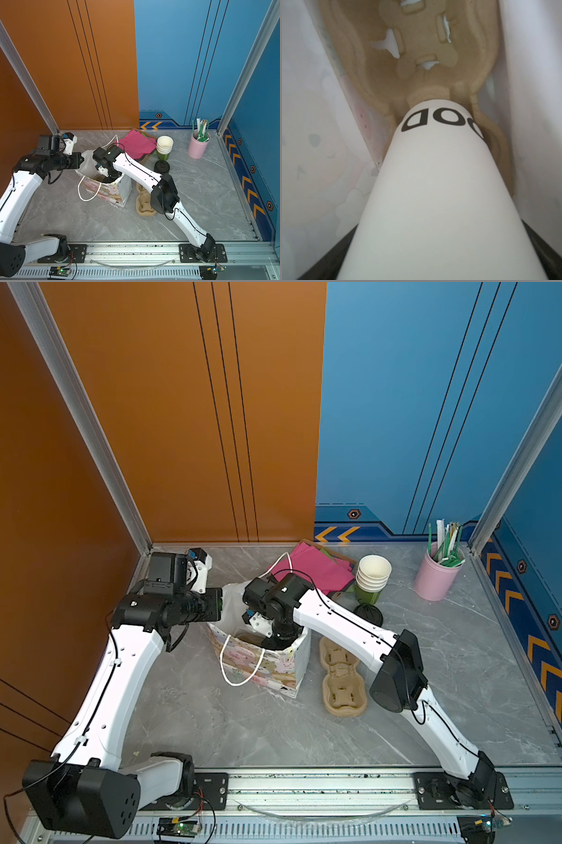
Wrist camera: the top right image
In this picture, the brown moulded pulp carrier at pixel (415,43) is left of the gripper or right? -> left
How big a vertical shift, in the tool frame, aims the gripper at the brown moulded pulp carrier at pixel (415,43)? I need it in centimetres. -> up by 8.9
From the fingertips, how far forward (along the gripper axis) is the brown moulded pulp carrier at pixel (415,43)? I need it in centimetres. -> 7.6
